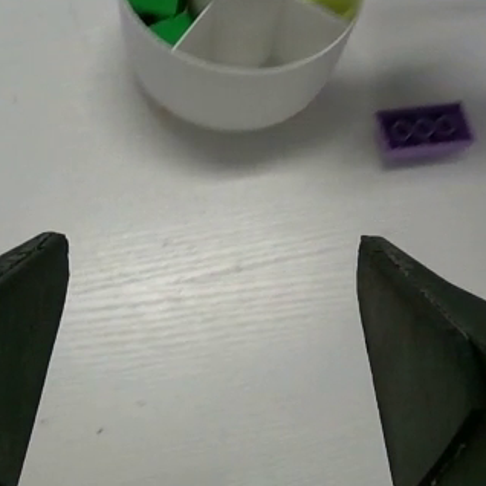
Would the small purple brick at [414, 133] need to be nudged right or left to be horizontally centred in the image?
left
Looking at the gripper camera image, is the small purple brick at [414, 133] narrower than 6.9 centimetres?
yes
